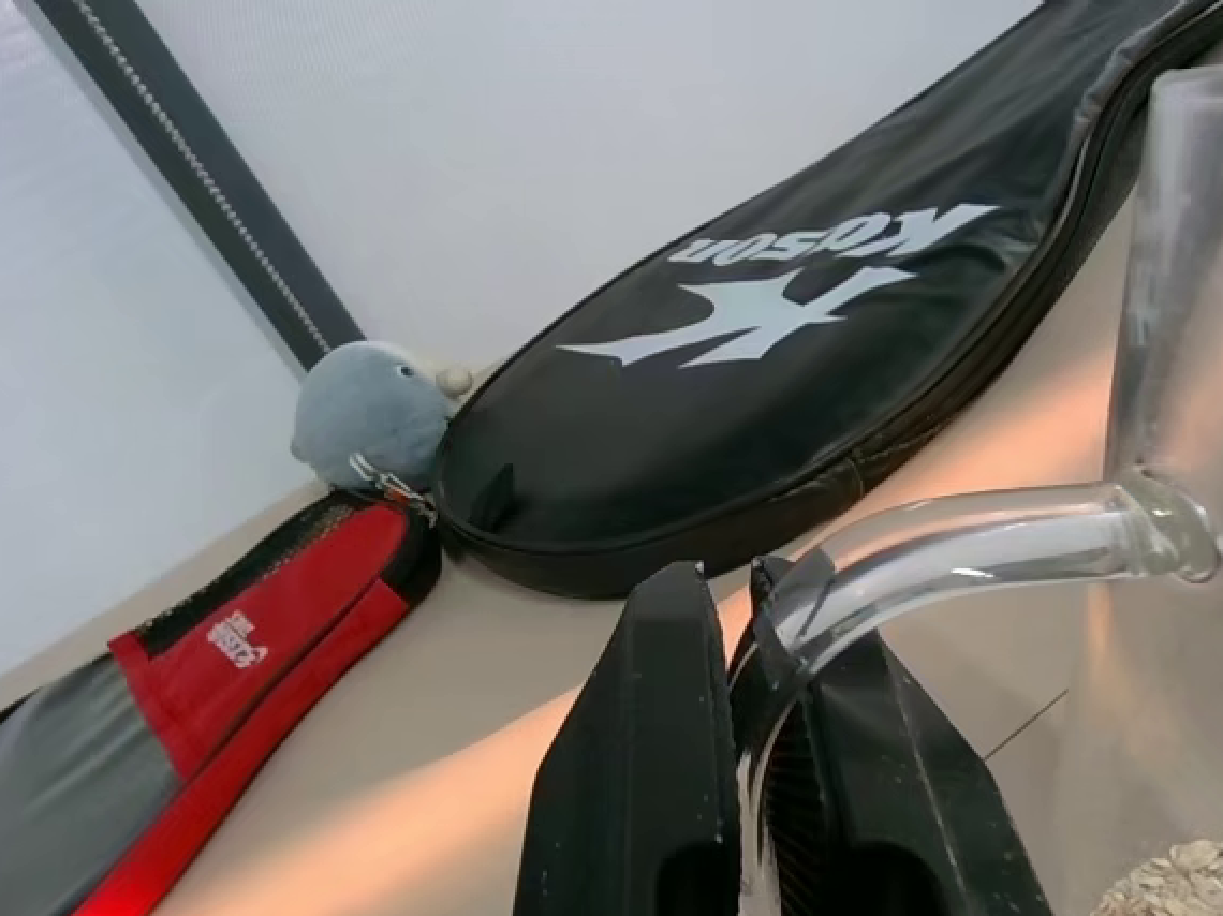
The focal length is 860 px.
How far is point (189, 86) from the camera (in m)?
0.574
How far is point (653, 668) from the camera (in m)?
0.072
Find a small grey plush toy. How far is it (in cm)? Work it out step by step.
Pixel: (370, 415)
Edge pixels: (355, 493), (399, 349)
Size in pixels = sqrt((399 - 355)**2 + (493 - 349)**2) = 151 px
Actual size ~ 6.6 cm
Distance from the camera = focal length * actual size / size in pixels = 860 * 6.6 / 151 = 37.6 cm
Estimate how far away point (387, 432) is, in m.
0.366
